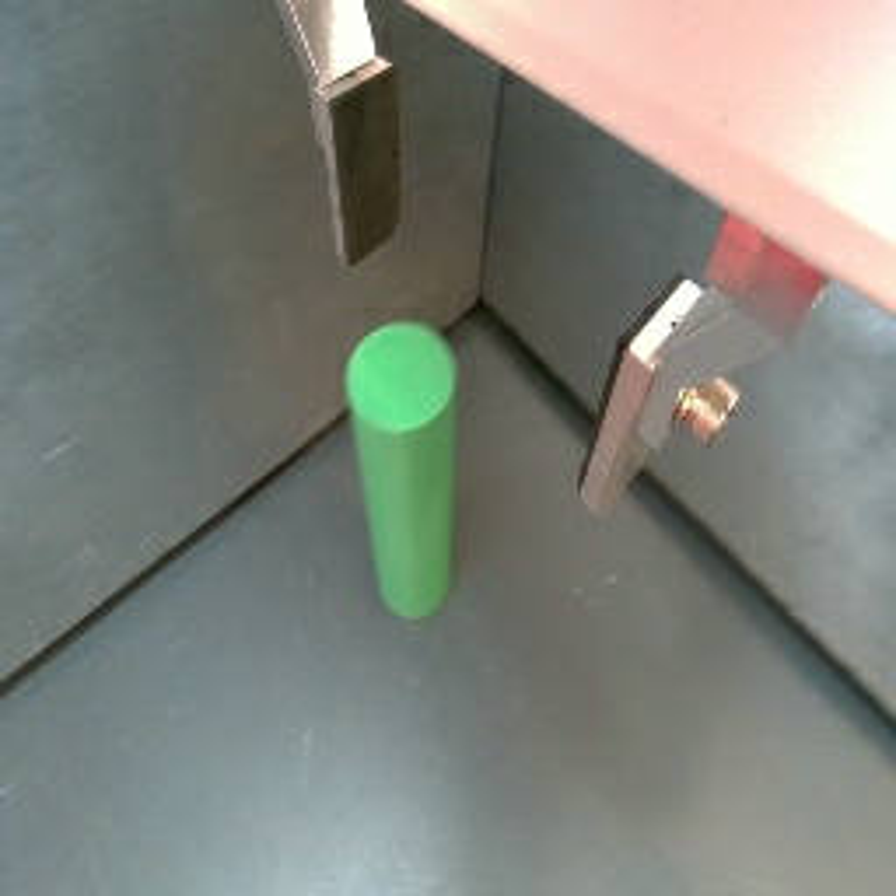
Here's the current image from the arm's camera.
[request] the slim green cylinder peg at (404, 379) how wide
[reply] Somewhere near 2.9 centimeters.
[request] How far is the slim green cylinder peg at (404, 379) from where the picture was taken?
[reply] Depth: 16.3 centimeters.
